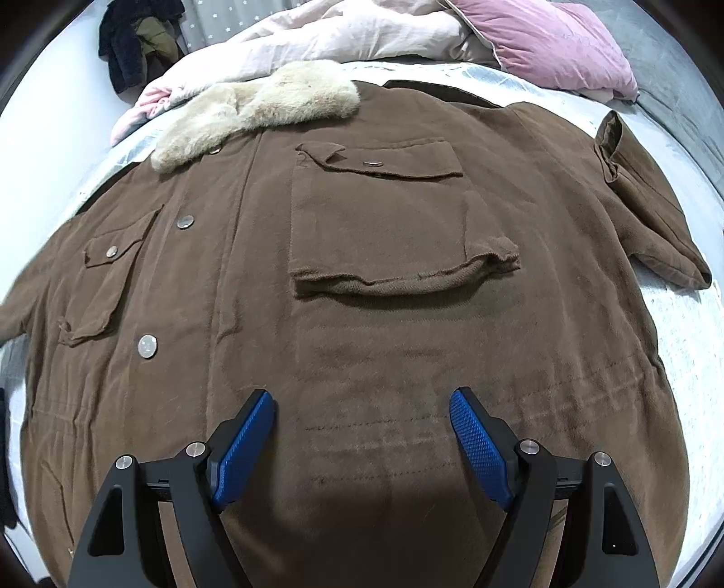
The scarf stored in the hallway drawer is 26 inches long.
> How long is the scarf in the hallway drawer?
The scarf is 26 inches long.
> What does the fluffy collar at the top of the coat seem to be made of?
Fur or faux fur
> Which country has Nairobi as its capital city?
Kenya
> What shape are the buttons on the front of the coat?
Round
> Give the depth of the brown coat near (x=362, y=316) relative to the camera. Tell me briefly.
Relative to the camera, the brown coat near (x=362, y=316) sits at a depth of 12.5 cm.
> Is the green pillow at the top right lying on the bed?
There is a pillow there on the bed, but it is pink rather than green.
